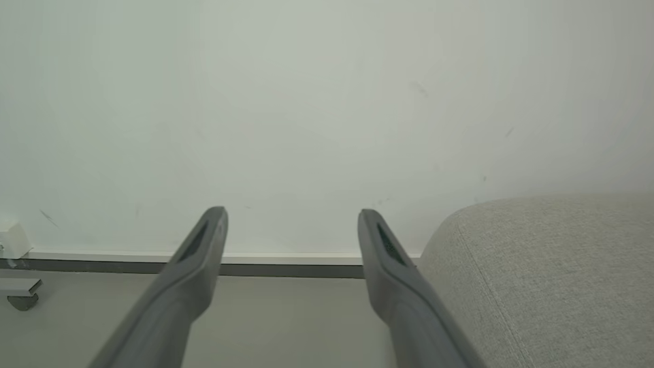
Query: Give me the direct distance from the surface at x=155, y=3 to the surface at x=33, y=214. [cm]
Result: 64.3 cm
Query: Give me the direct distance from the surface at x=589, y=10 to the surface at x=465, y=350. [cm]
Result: 66.6 cm
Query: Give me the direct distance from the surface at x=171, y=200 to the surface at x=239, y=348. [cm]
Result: 35.8 cm
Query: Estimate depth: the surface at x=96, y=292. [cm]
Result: 77.3 cm
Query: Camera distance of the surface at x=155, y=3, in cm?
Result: 55.1 cm
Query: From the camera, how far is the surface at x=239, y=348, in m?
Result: 0.631 m
